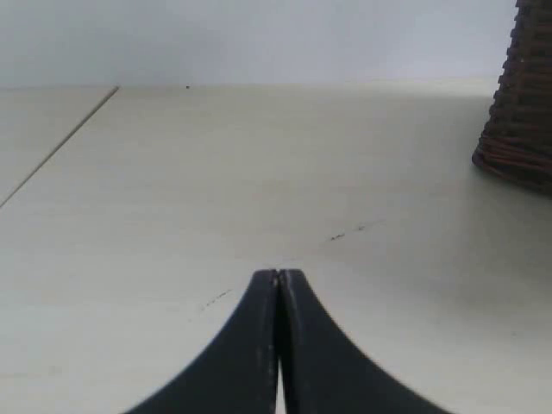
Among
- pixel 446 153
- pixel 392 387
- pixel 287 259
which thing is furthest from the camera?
pixel 446 153

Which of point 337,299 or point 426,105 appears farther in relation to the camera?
point 426,105

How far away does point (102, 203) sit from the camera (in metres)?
0.435

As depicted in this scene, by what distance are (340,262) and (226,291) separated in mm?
95

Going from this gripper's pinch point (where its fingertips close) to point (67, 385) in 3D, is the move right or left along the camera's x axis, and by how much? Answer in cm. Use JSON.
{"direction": "left", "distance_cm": 13.6}

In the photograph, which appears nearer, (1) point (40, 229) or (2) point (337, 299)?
(2) point (337, 299)

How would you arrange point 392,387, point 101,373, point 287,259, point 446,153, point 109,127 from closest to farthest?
1. point 392,387
2. point 101,373
3. point 287,259
4. point 446,153
5. point 109,127

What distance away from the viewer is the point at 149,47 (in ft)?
2.114

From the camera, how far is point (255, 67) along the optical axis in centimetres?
64.5

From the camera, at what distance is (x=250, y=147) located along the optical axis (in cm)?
50.6

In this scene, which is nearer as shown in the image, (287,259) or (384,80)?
(287,259)

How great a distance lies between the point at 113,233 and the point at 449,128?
1.293 feet

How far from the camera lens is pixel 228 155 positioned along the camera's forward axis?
1.624 feet

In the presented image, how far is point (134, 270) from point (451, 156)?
0.342m

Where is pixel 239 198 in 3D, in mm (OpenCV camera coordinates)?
(-35, 11, 426)

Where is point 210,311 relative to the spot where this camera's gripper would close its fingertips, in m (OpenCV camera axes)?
(-0.049, 0.060, 0.197)

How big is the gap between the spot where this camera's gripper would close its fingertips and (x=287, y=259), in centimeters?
23.7

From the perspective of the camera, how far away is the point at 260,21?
604mm

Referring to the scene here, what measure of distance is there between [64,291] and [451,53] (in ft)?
1.849

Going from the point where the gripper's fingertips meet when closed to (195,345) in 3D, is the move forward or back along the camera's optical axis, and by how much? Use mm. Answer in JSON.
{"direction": "forward", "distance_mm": 175}

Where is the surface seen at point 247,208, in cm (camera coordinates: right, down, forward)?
(-2.6, 2.0, 41.4)

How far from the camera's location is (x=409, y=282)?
0.326 meters

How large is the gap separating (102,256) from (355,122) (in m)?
0.337

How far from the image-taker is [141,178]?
0.469 m

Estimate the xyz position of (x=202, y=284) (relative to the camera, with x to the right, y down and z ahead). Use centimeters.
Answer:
(-5.8, 7.7, 33.9)

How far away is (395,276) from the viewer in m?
0.331

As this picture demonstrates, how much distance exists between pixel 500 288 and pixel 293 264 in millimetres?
155
